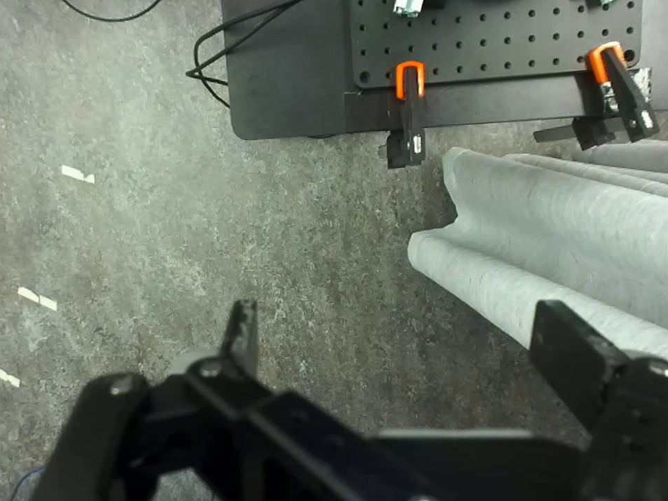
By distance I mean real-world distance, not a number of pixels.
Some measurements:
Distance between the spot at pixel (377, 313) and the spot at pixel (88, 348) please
0.88m.
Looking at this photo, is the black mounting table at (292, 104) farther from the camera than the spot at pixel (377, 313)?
No.
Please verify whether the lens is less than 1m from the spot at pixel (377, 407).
No.
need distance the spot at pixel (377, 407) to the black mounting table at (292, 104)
1.23m.
